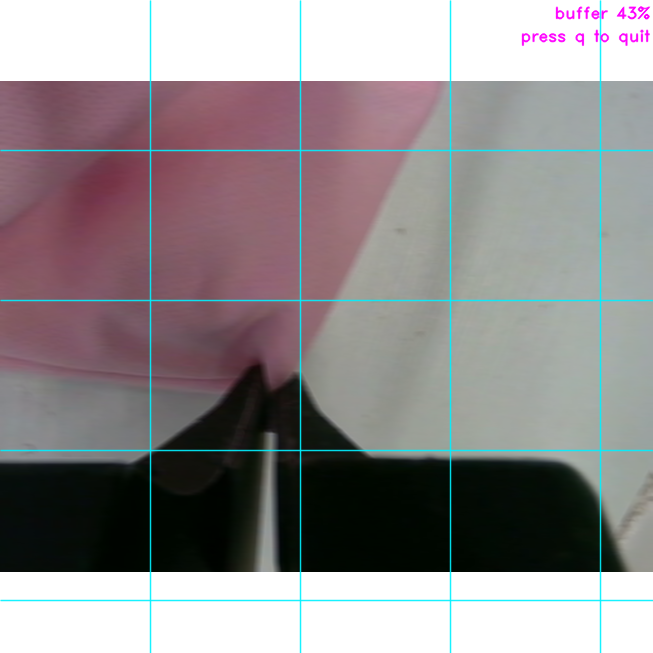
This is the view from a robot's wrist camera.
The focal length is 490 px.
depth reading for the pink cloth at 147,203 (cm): 13
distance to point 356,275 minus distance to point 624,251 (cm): -4
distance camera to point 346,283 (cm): 16
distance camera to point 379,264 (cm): 16
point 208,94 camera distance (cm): 12
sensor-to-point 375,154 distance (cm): 14
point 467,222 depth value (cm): 17
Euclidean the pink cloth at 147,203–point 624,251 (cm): 18
